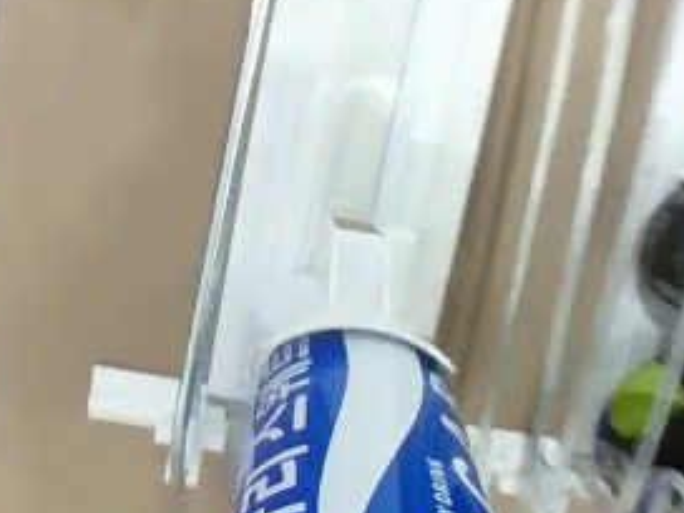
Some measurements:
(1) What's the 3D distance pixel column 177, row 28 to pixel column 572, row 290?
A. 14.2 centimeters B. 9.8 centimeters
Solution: A.
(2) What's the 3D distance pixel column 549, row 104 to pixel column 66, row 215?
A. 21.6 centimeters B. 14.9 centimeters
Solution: B.
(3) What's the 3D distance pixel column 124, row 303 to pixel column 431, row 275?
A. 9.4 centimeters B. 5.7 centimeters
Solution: A.
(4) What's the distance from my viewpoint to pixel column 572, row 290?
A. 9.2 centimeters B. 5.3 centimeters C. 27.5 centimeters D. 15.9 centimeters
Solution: C.
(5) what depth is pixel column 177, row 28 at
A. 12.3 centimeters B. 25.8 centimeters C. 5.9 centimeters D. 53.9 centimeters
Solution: B.
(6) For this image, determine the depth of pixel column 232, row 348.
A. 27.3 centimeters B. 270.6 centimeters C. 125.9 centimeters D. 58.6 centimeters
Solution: A.
